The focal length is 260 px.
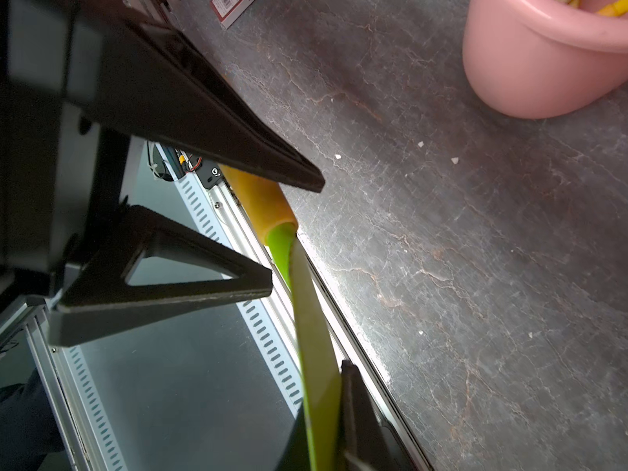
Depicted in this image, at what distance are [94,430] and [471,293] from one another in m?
0.69

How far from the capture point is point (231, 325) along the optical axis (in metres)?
0.44

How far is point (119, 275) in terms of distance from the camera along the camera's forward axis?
0.354ft

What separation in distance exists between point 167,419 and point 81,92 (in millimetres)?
555

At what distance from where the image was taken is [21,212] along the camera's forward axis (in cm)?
7.7

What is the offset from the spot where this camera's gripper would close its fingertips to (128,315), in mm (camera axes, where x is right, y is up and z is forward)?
(-76, 21, 8)

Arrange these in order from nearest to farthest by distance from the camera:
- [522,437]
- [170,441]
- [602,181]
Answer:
[602,181] → [522,437] → [170,441]

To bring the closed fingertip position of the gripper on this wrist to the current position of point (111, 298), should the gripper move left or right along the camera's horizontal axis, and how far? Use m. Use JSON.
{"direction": "left", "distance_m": 0.079}

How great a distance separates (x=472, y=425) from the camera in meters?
0.32

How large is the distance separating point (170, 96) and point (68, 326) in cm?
8.0

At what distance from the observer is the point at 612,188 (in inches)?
10.85

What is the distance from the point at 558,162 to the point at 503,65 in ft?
0.49

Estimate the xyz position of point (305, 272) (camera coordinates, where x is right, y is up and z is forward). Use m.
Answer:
(-0.002, -0.012, 0.089)

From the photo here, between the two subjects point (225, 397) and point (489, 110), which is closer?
point (489, 110)

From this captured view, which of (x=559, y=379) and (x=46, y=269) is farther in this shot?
(x=559, y=379)

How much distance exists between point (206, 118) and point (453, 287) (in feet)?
1.12

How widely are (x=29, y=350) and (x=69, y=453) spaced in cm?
21.5

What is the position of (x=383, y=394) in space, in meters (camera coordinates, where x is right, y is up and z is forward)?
(0.096, -0.202, 0.359)

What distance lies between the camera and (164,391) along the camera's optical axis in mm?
478

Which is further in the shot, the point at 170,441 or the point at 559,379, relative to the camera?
the point at 170,441

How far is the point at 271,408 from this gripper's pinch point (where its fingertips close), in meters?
0.38

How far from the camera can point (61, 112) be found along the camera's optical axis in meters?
0.07

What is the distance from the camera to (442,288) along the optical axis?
1.097ft

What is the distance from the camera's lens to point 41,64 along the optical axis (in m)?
0.06

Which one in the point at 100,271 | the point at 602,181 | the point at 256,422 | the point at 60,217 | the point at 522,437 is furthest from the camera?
the point at 256,422

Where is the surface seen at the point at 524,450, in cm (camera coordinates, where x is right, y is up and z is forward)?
(25.2, -23.9, 30.1)

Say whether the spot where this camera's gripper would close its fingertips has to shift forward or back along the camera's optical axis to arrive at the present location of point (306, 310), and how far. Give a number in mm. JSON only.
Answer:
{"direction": "back", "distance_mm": 17}
